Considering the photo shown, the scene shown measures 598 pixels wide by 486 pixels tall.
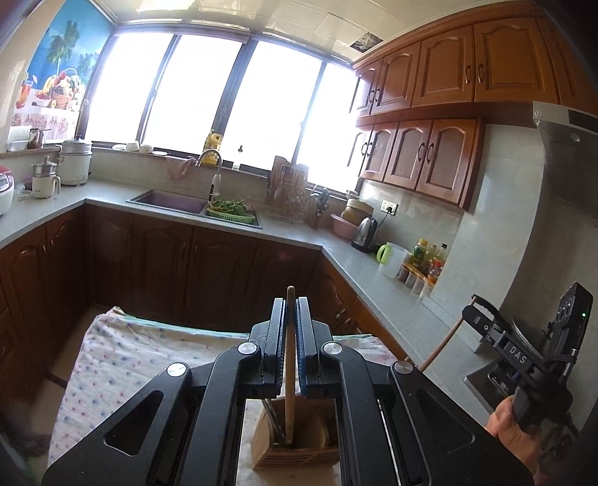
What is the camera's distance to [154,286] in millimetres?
1176

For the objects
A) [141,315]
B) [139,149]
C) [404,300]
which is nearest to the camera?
[404,300]

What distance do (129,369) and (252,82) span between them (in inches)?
77.26

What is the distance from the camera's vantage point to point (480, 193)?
2.213ft

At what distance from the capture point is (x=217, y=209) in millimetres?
1274

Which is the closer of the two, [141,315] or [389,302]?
[389,302]

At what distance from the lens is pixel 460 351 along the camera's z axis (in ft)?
1.850

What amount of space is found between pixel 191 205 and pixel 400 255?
1.293m

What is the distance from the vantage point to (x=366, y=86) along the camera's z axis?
134.0 centimetres

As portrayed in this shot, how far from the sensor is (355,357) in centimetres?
7.2

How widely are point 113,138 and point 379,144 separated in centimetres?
209.7

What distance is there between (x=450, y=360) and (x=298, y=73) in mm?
2121

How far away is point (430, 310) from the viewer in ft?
2.740

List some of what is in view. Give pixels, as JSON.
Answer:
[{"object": "sink", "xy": [168, 202]}, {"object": "wooden holder", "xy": [295, 437]}]

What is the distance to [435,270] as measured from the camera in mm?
989

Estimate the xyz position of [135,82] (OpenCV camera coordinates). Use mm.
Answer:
(-1277, -1364, 1242)

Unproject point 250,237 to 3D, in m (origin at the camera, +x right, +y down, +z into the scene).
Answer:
(-0.191, -0.041, 1.194)

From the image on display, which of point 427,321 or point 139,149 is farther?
point 139,149
